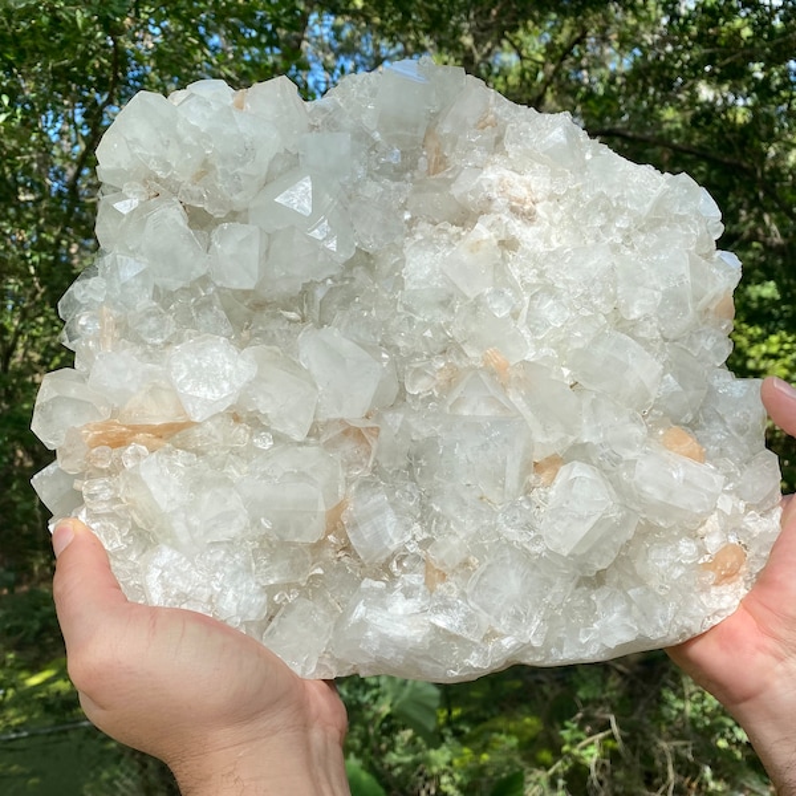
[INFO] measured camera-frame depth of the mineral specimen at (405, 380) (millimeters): 442
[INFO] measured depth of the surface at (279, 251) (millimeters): 433
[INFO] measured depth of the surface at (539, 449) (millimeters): 426
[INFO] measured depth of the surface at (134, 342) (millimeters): 431
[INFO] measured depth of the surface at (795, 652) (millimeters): 429
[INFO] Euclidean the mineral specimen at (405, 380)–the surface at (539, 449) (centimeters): 5.9
